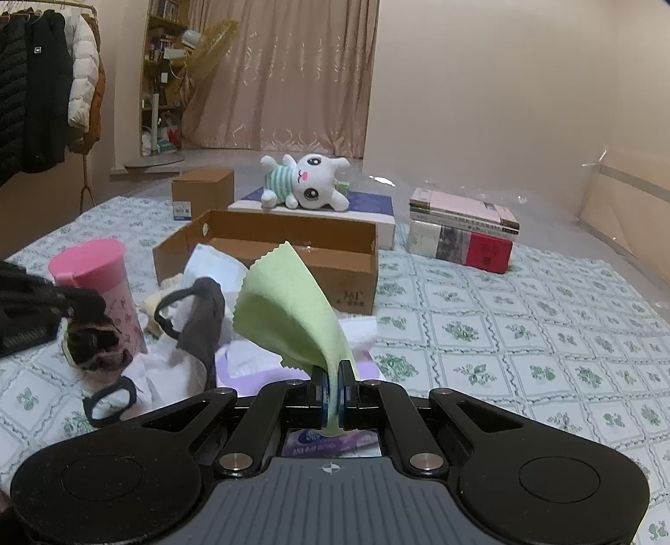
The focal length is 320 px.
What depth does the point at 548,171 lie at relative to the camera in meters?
1.335

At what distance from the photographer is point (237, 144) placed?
2.180m

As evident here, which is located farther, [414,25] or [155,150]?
[155,150]

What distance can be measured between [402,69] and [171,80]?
136.7 cm

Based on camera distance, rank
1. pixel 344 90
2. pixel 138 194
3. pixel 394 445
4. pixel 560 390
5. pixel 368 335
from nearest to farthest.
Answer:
pixel 394 445 → pixel 368 335 → pixel 560 390 → pixel 138 194 → pixel 344 90

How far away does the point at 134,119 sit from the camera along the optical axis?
1598 mm

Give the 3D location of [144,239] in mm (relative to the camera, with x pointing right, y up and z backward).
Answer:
(-413, 77, -620)

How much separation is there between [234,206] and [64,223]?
4.762 feet

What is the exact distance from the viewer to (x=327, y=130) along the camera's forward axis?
2.093 metres

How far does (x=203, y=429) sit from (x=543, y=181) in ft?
5.798

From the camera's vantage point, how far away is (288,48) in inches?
72.51

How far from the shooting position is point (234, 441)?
60mm

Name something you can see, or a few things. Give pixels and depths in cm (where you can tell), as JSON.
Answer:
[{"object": "open cardboard box", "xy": [338, 280], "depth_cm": 42.3}, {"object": "green patterned bedspread", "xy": [505, 337], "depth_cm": 41.1}, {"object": "pink tumbler", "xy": [98, 284]}, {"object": "white plush toy", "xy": [307, 182], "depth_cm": 64.2}, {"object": "purple tissue pack", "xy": [327, 441]}, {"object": "green cloth", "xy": [290, 316], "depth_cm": 13.3}]

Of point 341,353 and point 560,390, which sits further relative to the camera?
point 560,390

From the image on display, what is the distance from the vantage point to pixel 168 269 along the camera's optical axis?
0.444 metres

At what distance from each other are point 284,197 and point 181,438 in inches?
25.34

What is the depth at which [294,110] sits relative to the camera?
2041 millimetres

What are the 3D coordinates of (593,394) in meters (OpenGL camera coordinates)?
(0.344, -0.156, -0.306)
